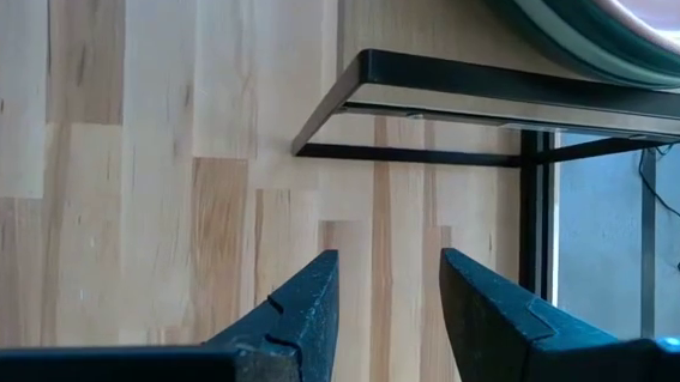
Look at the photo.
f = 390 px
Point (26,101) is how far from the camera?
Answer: Approx. 9.9 in.
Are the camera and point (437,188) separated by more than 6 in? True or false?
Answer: True.
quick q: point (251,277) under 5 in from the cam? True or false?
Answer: False.
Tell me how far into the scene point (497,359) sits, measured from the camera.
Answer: Approx. 2.8 in.
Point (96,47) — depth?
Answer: Approx. 10.3 in.
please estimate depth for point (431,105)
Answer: Approx. 5.6 in.
